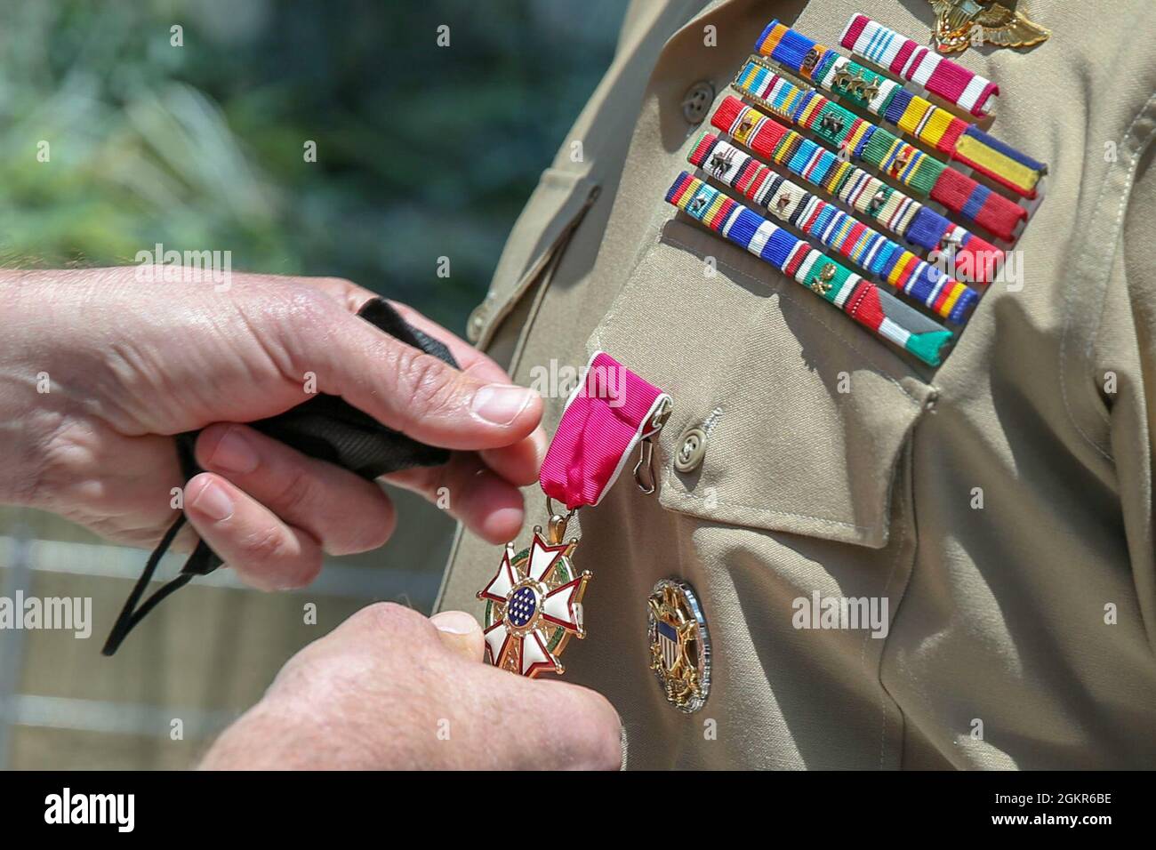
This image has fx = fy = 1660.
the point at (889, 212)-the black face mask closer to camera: the point at (889, 212)
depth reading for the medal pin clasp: 0.59m
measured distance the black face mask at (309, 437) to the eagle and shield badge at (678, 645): 0.18m
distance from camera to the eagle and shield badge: 0.58m
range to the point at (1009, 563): 0.54m
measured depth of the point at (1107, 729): 0.54m
